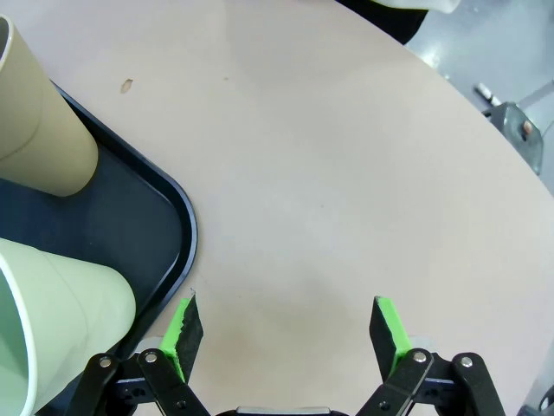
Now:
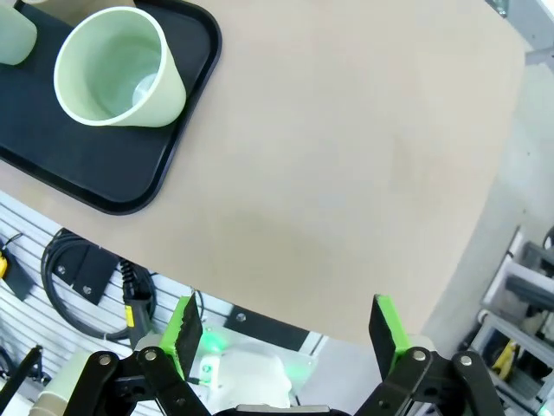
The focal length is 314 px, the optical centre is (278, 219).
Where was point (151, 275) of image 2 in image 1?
out of view
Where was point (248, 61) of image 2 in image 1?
[231, 284]
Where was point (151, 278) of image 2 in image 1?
out of view
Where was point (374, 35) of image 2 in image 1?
[416, 260]
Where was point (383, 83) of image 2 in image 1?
[412, 331]
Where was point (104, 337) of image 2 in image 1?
out of view
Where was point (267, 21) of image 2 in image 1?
[269, 224]
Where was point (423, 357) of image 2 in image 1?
on the gripper
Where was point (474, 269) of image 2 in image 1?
out of view
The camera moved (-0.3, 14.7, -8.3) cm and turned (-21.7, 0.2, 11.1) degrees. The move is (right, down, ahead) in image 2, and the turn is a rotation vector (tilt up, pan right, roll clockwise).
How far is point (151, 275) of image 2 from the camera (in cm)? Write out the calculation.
Match in image 1: out of view, so can't triangulate
Depth ≈ 50.7 cm
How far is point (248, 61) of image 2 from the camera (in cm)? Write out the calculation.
Match in image 1: (231, 284)
Lens distortion: too large to triangulate
Depth ≈ 33.0 cm
